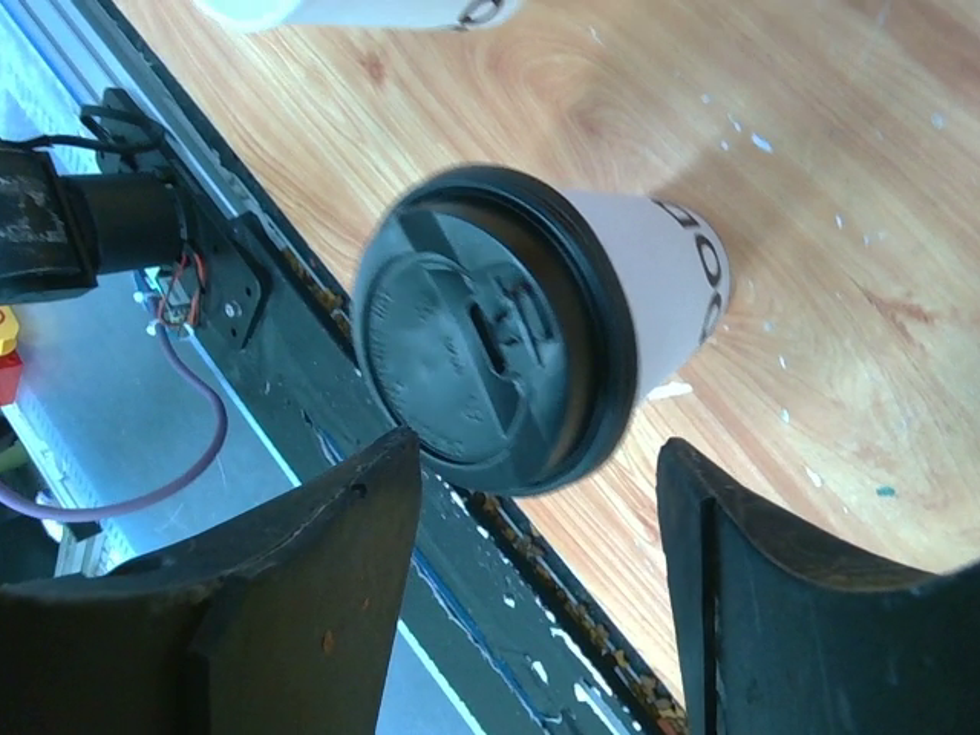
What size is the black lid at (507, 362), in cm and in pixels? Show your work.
Physical span ≈ 8.3 cm
Opposite edges: (424, 186), (564, 482)
Span in pixels = sqrt((564 - 424)^2 + (482 - 186)^2) = 327 px
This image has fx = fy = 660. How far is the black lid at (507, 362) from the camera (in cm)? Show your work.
Depth = focal length * physical span / span in pixels = 660 * 8.3 / 327 = 16.8 cm
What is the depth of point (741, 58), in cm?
22.6
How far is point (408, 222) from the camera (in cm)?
16.4
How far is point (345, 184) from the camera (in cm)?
35.5
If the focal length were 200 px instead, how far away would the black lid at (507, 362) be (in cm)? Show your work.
Depth = focal length * physical span / span in pixels = 200 * 8.3 / 327 = 5.1 cm
